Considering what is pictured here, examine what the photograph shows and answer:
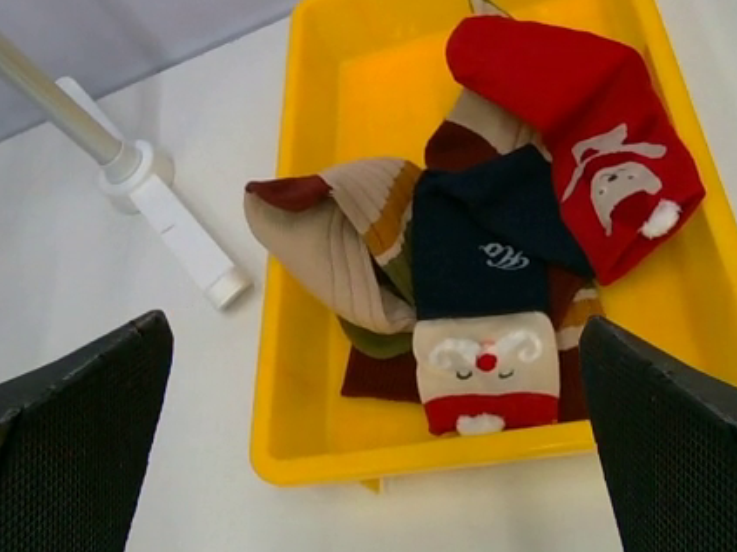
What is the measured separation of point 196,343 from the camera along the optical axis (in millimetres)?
473

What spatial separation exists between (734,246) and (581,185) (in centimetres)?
9.5

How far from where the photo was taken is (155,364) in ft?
0.47

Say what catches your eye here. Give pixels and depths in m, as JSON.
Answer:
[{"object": "rectangular yellow plastic tray", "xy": [331, 60], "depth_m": 0.542}]

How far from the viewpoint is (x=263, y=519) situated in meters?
0.39

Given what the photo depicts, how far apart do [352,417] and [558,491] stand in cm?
12.2

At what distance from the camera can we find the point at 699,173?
1.044 ft

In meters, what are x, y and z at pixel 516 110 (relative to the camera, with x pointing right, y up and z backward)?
(0.087, 0.097, -0.394)

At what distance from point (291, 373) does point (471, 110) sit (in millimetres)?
191

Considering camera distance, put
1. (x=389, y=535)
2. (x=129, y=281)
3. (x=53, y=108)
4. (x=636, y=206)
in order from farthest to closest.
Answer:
(x=129, y=281) > (x=53, y=108) > (x=389, y=535) > (x=636, y=206)

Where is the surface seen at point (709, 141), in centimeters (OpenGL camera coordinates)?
(20.5, 8.1, -40.0)

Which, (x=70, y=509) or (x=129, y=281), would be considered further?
(x=129, y=281)

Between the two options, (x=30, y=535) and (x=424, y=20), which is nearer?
(x=30, y=535)

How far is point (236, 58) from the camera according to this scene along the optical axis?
2.043 feet

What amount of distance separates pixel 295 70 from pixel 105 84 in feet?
1.02

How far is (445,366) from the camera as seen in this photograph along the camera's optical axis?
0.36 m

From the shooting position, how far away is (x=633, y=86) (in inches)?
15.35

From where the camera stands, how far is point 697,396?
0.10 m
